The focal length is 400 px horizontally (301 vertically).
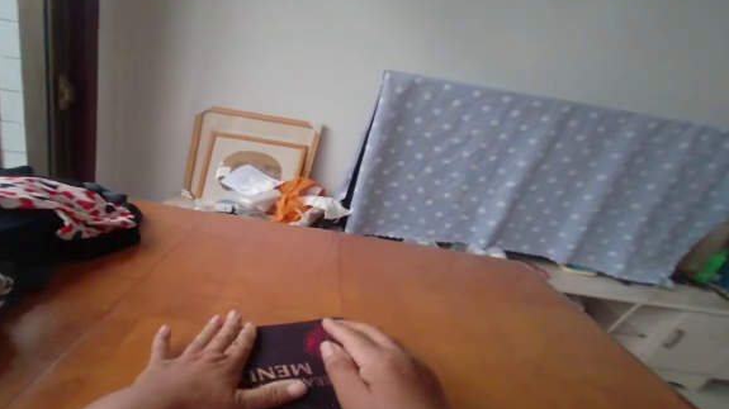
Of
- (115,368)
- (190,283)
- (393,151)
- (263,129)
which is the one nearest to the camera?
(115,368)

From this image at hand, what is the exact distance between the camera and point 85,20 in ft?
3.643

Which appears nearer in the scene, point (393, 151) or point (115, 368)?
point (115, 368)

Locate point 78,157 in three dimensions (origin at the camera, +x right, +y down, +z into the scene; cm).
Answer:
(-100.9, -21.9, 129.8)

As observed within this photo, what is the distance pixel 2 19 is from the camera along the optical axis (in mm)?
1067

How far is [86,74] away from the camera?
1.171 metres

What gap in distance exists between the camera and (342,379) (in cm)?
32.1

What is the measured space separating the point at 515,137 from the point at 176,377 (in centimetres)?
141.1

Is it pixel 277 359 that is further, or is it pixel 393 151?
pixel 393 151

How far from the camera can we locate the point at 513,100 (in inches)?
55.41

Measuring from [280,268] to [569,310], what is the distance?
0.512m

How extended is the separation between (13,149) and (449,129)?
1526 millimetres

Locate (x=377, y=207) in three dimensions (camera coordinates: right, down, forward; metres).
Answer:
(0.035, 0.016, 1.466)

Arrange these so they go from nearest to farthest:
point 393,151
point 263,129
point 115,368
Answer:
point 115,368, point 393,151, point 263,129

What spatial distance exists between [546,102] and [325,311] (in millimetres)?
1225

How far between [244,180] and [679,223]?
5.383ft

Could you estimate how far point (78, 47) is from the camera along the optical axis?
3.693 feet

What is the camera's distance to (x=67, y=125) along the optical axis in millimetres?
1209

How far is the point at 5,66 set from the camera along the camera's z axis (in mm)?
1154

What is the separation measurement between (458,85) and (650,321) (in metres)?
1.467

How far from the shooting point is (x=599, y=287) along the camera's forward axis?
165.7 cm

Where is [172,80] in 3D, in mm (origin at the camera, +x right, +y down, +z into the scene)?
(-724, -616, 1438)

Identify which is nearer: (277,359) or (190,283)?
(277,359)
